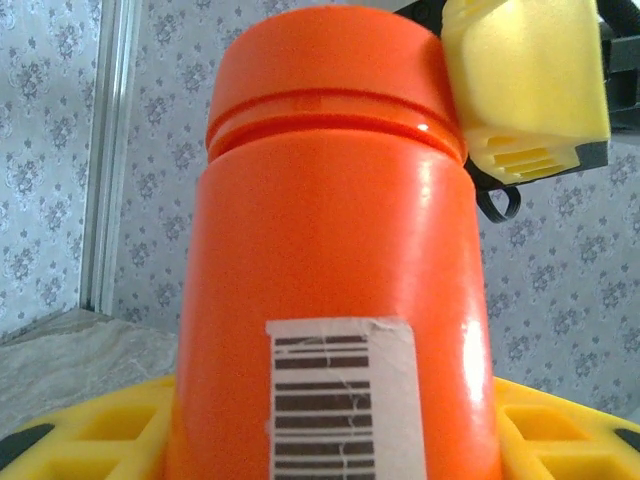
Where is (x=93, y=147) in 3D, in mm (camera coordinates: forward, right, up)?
(660, -393, 158)

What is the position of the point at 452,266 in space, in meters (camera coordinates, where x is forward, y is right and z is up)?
(0.061, 0.020, -0.004)

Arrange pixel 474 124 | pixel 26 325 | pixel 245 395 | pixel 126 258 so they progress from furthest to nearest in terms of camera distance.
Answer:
pixel 126 258, pixel 26 325, pixel 474 124, pixel 245 395

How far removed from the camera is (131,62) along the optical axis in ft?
2.143

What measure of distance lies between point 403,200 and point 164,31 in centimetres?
72.5

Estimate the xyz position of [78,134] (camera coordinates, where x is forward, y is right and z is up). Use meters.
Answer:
(0.625, -0.396, 0.171)

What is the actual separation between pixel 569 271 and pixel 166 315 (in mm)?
712

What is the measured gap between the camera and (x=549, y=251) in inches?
25.02

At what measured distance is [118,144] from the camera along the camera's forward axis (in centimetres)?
67.5

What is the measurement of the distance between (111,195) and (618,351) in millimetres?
909

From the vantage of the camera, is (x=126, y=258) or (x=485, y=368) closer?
(x=485, y=368)

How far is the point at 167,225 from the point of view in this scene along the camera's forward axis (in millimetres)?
703

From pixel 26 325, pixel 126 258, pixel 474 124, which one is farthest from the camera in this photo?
pixel 126 258

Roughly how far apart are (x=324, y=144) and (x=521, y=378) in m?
0.754

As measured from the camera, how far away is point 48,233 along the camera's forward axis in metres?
0.608

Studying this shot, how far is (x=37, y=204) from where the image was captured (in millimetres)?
577

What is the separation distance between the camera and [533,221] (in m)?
0.630

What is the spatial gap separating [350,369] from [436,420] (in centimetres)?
1.4

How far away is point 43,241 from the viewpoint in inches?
23.73

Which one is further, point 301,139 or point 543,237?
point 543,237

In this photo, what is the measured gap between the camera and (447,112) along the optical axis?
0.070 metres

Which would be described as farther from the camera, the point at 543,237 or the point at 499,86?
the point at 543,237

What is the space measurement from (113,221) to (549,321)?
782mm
